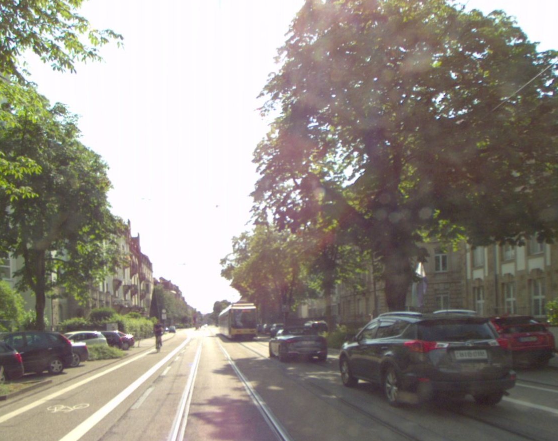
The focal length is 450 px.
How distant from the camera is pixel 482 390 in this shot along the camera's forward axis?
696cm

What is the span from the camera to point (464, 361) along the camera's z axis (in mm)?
6741

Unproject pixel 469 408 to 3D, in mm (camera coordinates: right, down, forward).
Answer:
(3415, 3420, 8451)

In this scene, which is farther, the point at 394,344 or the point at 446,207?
the point at 446,207

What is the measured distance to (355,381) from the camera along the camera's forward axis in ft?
32.2

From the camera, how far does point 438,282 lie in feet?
148

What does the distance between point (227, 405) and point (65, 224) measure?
46.3 feet

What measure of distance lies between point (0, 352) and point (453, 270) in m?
41.1

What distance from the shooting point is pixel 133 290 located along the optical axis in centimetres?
7575

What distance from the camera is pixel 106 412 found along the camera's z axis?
8.06 m

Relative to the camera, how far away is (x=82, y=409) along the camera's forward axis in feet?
27.5

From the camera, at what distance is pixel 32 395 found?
10034 millimetres

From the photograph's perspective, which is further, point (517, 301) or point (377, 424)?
point (517, 301)

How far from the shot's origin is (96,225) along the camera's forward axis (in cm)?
2027

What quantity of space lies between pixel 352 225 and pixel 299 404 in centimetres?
1589

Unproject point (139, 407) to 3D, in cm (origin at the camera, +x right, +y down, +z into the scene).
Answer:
(-290, 379, 855)

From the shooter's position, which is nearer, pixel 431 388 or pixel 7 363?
pixel 431 388

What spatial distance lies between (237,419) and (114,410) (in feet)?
9.31

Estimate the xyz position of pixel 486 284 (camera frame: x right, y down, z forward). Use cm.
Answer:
(1359, 459, 3340)

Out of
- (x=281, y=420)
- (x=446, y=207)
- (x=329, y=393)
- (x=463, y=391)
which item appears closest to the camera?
(x=463, y=391)

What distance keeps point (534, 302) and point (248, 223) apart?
17.3 m

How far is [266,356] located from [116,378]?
28.8 feet

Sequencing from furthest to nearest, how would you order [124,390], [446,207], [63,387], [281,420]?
1. [446,207]
2. [63,387]
3. [124,390]
4. [281,420]
